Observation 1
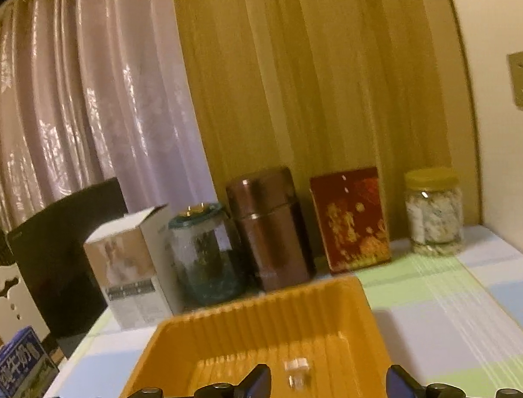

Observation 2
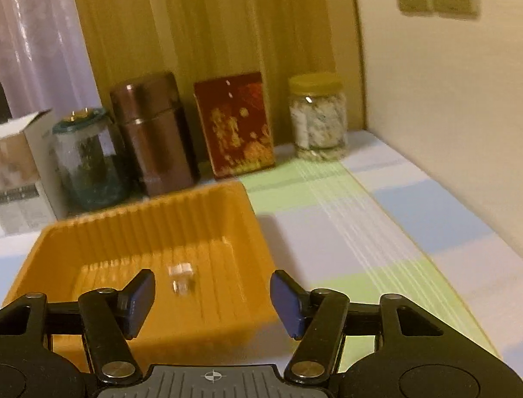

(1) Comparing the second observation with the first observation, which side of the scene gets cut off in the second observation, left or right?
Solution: left
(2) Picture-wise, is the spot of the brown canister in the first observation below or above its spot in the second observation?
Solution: below
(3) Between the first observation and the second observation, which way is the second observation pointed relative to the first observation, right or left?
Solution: right
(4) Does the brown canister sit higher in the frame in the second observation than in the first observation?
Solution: yes
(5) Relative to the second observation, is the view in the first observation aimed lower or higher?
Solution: higher
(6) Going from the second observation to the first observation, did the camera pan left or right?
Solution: left
